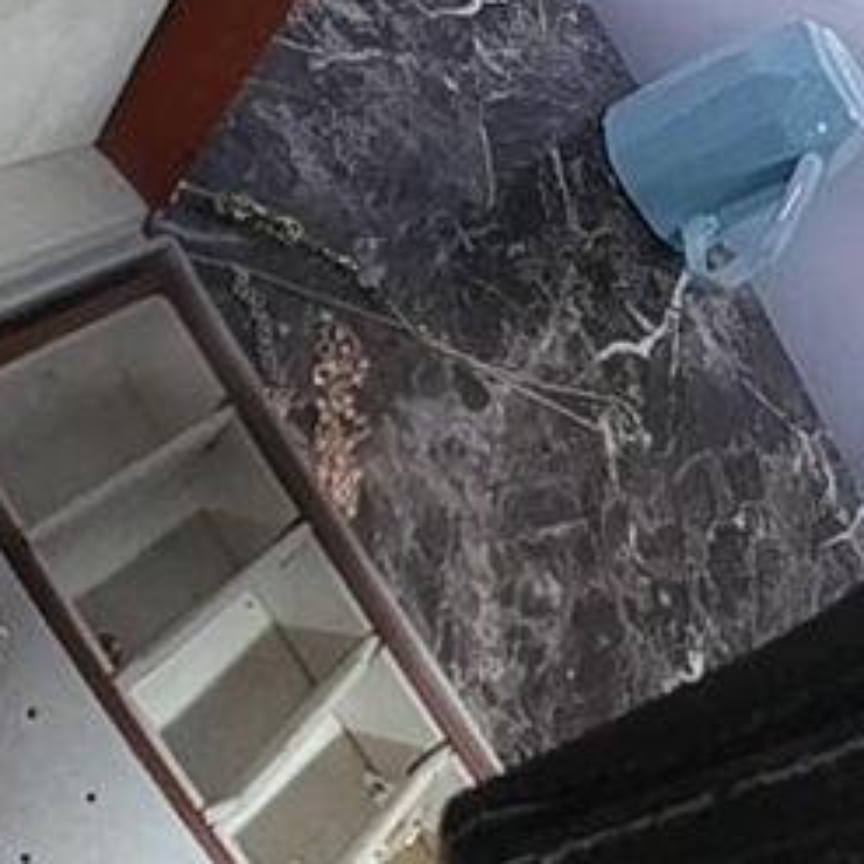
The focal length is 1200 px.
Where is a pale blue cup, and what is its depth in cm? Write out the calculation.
Location: (739, 155)
Edge pixels: (643, 222), (850, 61)
Size in pixels = sqrt((850 - 643)**2 + (222 - 61)**2) = 262 px
Physical size ~ 12.0 cm
Depth = focal length * physical size / size in pixels = 1200 * 12.0 / 262 = 55.0 cm
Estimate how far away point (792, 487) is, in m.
0.562
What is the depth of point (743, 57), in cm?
51.0
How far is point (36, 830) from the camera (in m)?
0.146
